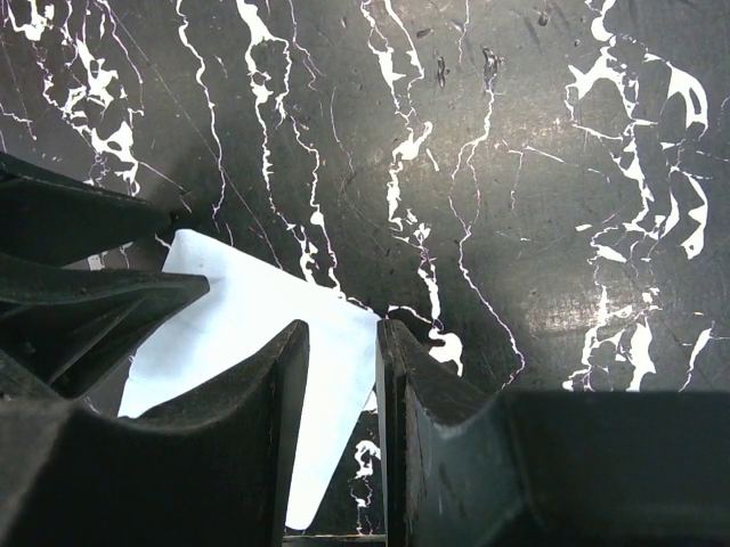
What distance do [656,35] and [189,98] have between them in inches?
8.60

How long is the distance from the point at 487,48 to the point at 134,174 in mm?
196

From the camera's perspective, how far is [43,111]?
0.258m

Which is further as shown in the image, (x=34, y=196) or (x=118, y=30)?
(x=118, y=30)

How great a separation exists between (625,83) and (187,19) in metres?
0.212

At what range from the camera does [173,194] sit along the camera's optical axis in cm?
24.5

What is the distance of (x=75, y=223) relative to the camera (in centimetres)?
21.3

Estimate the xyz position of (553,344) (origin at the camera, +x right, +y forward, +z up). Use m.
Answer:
(0.088, 0.209, -0.031)

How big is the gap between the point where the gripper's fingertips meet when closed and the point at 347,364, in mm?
90

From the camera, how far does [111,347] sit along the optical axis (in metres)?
0.201

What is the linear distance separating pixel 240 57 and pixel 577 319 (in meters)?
0.208

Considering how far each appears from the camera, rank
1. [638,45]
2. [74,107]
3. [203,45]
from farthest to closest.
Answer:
1. [74,107]
2. [203,45]
3. [638,45]

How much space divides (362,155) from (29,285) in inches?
5.68

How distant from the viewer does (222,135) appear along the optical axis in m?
0.233

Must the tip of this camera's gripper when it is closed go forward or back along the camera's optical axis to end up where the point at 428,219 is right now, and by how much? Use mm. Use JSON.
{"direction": "forward", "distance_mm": 65}

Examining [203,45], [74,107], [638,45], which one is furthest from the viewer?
[74,107]

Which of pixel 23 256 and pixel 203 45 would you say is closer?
pixel 23 256

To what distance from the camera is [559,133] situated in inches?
7.70

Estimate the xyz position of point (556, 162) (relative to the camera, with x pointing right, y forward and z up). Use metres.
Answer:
(0.084, 0.198, 0.051)

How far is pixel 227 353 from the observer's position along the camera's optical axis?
0.251 metres

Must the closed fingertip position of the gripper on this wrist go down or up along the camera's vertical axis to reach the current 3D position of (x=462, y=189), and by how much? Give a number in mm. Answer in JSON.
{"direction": "up", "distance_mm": 58}

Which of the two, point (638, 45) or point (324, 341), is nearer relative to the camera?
point (638, 45)

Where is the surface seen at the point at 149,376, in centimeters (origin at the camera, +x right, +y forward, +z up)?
(-12.9, 26.6, -5.9)

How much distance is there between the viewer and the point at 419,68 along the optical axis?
0.206 m

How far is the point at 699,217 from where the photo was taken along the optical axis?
18.7 centimetres

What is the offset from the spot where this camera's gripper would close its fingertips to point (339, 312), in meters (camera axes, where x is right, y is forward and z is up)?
(-0.006, 0.083, -0.001)

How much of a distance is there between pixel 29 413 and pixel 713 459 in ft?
0.165
